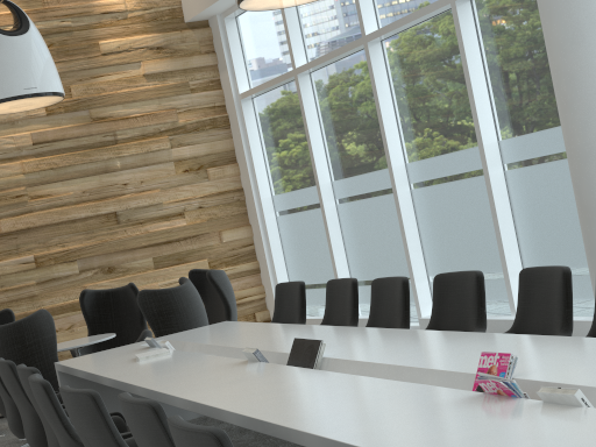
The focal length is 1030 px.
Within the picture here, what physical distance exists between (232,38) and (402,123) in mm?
3655

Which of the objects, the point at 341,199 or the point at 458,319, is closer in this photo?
the point at 458,319

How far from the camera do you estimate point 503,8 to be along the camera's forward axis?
30.1 feet

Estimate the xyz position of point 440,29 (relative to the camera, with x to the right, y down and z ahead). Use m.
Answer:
(1.37, -1.86, 10.04)

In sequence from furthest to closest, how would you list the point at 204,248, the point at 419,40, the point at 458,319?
the point at 204,248 → the point at 419,40 → the point at 458,319

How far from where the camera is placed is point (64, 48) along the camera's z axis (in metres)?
13.1

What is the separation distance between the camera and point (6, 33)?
9.75m

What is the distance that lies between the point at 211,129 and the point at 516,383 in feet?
34.4

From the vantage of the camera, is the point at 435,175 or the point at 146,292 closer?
the point at 146,292

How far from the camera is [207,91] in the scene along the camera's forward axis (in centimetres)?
1382

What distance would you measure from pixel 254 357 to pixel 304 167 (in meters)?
7.13

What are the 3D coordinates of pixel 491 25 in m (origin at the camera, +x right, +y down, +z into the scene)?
(1.73, -1.78, 9.36)

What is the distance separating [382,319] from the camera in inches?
279

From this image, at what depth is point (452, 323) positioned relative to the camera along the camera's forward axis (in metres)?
6.43

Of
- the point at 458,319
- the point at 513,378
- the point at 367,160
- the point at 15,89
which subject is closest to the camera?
the point at 513,378

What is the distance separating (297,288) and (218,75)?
20.0ft

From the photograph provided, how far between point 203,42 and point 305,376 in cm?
944

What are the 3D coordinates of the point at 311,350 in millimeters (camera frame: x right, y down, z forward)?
(73, 697, 5625)

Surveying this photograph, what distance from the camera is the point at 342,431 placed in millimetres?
3674

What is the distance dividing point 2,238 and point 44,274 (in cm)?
68

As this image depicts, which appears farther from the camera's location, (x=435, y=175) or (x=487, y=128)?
(x=435, y=175)

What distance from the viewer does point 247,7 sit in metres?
7.67

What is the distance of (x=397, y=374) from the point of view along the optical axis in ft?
15.8
